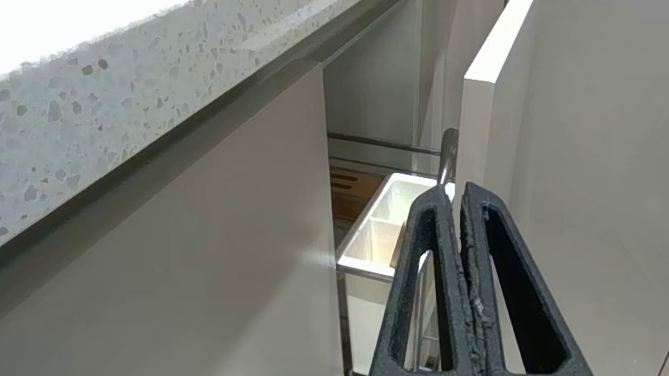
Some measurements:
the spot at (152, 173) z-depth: 0.248 m
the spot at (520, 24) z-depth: 0.446 m
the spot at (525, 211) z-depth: 0.808 m
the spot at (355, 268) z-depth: 0.526 m
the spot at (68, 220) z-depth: 0.208 m
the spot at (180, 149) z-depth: 0.266 m
